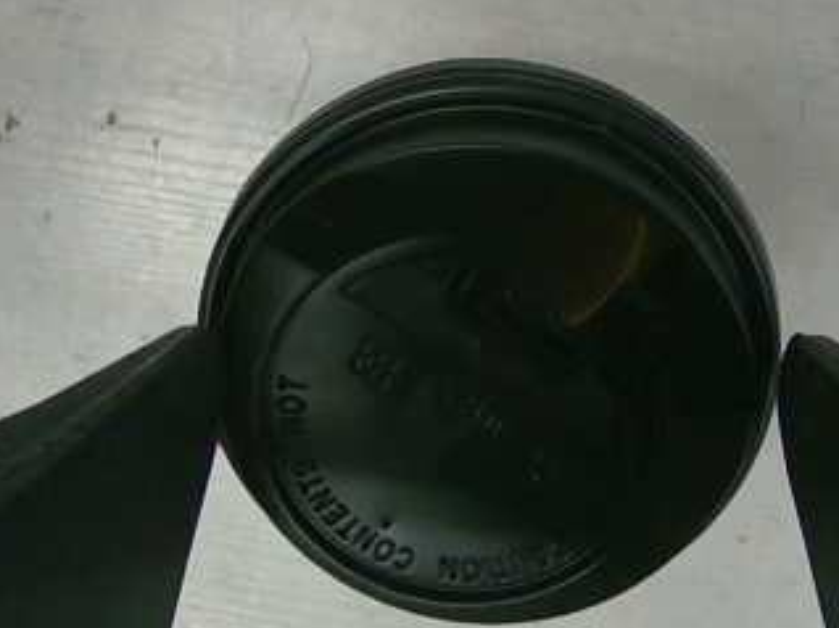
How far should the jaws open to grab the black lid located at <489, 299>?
3.1 in
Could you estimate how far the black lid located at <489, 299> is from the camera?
5.6 in
